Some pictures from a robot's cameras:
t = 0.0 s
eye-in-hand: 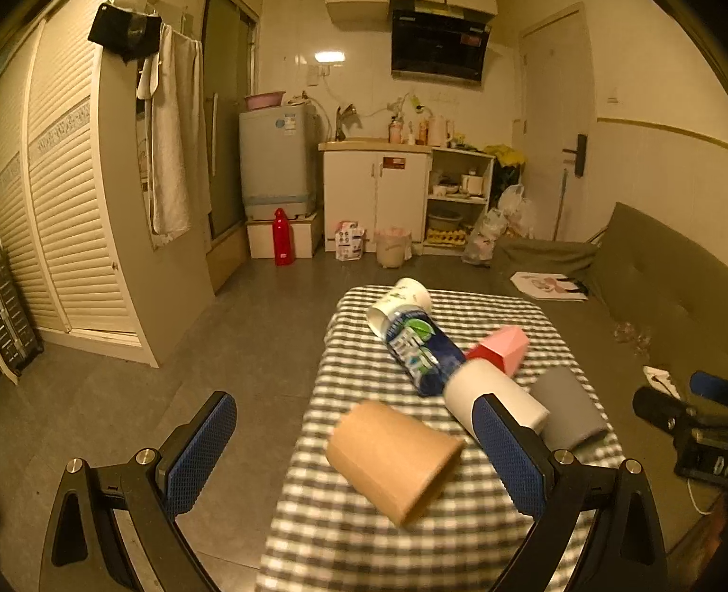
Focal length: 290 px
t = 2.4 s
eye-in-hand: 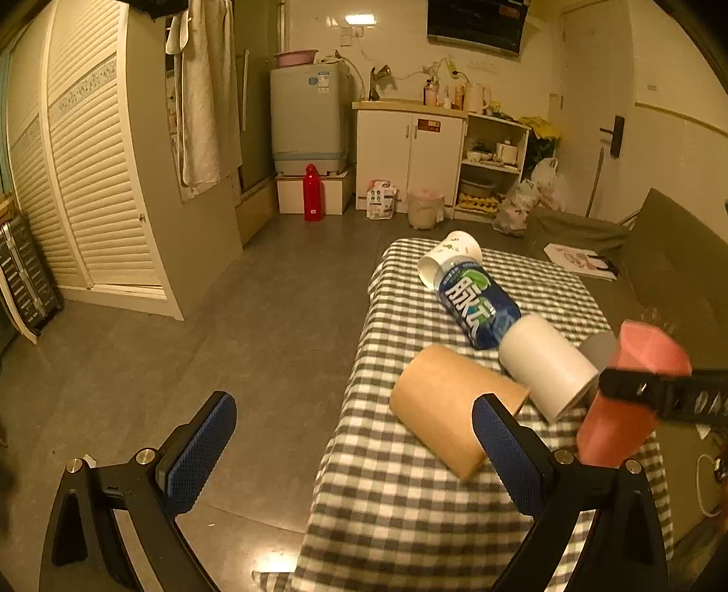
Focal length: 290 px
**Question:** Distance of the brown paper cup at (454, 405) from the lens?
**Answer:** 17.8 centimetres

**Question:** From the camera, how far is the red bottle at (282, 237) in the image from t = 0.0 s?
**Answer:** 183.0 centimetres

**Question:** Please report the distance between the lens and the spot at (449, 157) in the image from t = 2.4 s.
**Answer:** 173.6 centimetres

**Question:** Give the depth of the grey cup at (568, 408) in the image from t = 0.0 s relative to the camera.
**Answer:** 22.2 centimetres

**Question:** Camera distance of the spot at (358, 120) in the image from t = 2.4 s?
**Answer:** 166.9 centimetres

